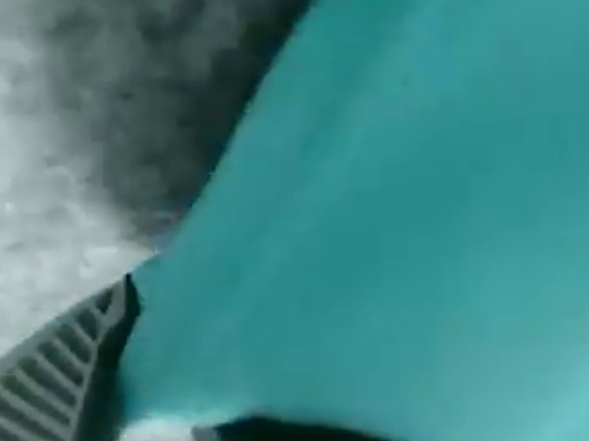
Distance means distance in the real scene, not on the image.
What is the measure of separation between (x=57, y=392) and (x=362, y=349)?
0.126 ft

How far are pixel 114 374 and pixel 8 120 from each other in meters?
0.04

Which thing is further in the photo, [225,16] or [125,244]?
[125,244]

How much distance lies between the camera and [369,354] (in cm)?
9.2

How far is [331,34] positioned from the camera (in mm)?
91

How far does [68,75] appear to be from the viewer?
0.324 ft

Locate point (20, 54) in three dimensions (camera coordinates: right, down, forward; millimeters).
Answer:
(-33, -20, 94)

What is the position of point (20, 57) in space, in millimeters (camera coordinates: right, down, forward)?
(-34, -20, 95)

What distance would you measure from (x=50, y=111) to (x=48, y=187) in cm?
1.5

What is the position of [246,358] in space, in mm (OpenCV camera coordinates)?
(-6, 16, 94)

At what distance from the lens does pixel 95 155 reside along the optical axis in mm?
111

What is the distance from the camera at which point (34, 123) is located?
0.341 feet

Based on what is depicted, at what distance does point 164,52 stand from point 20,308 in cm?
6.1

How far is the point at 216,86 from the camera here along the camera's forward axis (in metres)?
0.10

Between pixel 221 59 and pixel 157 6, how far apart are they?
0.01m

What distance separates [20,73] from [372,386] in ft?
0.19

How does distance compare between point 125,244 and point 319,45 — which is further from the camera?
point 125,244

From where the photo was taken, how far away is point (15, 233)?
12.1cm

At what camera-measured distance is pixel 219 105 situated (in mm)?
108

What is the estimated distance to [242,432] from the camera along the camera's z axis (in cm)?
9.7
